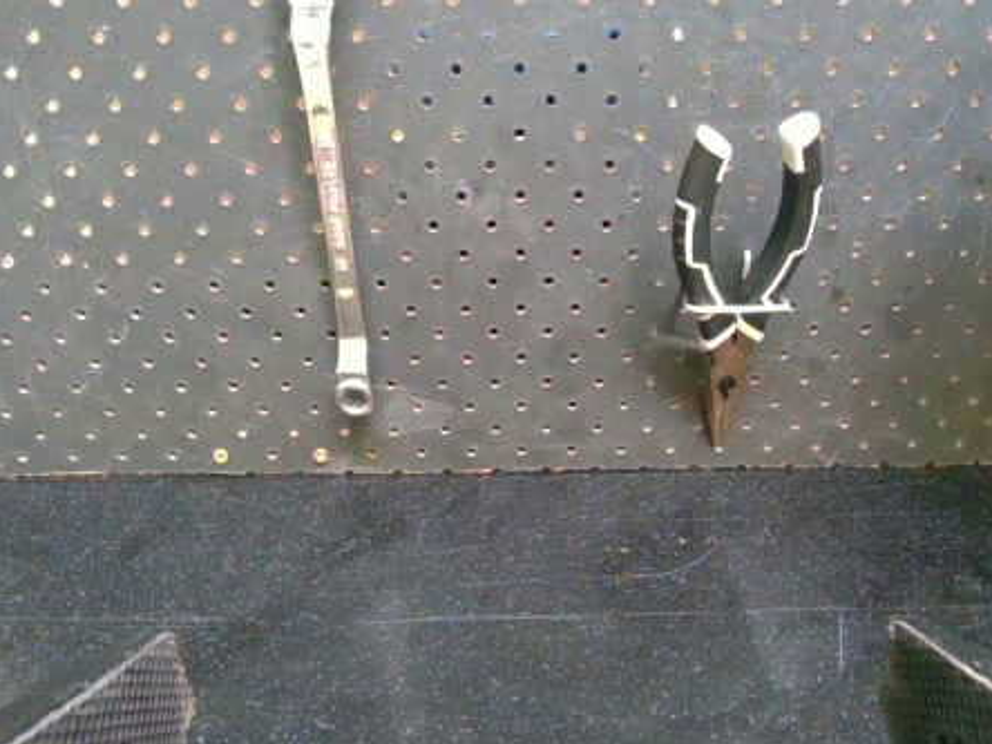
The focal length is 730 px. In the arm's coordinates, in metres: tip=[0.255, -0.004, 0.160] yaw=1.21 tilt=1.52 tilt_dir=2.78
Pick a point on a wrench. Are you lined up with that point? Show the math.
Wrench: at (329, 202)
Going straight down, the gripper lands: below the picture
Error right in the picture ≈ -0.095 m
Error up in the picture ≈ 0.241 m
Picture right, in the arm's axes = (cos(yaw), sin(yaw)) = (cos(1.21), sin(1.21)) = (0.353, 0.936)
Picture up, in the arm's axes = (-sin(yaw), cos(yaw)) = (-0.936, 0.353)
Move = error right × picture right + error up × picture up = -0.095 × (0.353, 0.936) + 0.241 × (-0.936, 0.353) = (-0.259, -0.004) m
Target = tip + move = (0.255, -0.004) + (-0.259, -0.004) = (-0.004, -0.008) m
Length of the move = √((-0.259)² + (-0.004)²) = 0.259 m
Lined up (within 0.02 m)? 0.259 ≥ 0.02, so no
